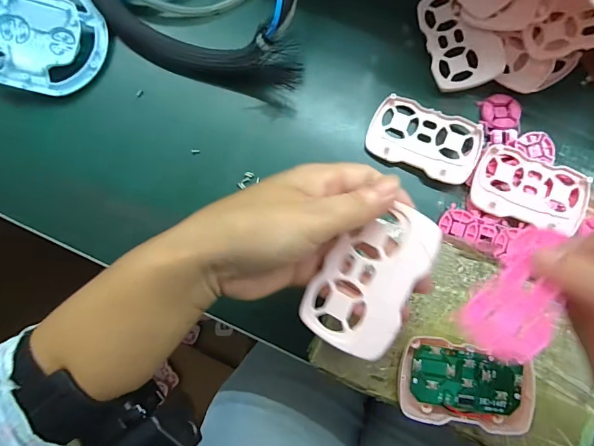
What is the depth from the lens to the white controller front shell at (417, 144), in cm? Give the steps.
Opposite edges: (370, 121), (479, 159)
True span parallel to the image plane ≈ 9.4 cm
Apparent span = √((479 - 370)² + (159 - 121)²) = 115 px
Focal length ≈ 390 px
Depth = focal length · true span / apparent span = 390 · 9.4 / 115 = 31.9 cm
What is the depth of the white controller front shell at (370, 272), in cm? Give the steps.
Opposite edges: (406, 205), (333, 347)
True span parallel to the image plane ≈ 9.0 cm
Apparent span = √((406 - 333)² + (347 - 205)²) = 160 px
Depth = focal length · true span / apparent span = 390 · 9.0 / 160 = 21.9 cm
